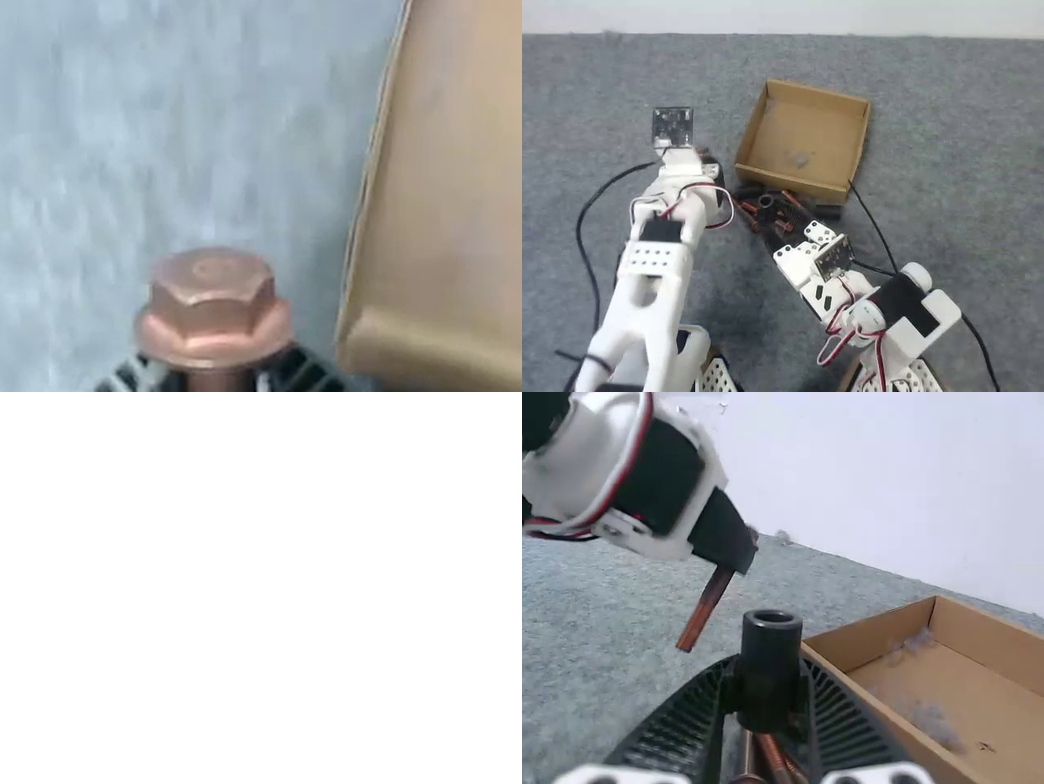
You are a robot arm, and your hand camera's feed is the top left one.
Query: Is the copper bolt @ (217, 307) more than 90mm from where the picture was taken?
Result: yes
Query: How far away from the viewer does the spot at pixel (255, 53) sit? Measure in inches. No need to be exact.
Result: 11in
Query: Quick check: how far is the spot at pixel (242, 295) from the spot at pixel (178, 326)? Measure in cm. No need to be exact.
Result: 1cm
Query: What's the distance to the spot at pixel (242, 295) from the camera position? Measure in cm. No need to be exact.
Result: 11cm
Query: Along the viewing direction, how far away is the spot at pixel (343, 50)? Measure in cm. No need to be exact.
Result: 27cm
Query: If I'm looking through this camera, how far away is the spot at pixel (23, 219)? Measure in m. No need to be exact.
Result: 0.25m
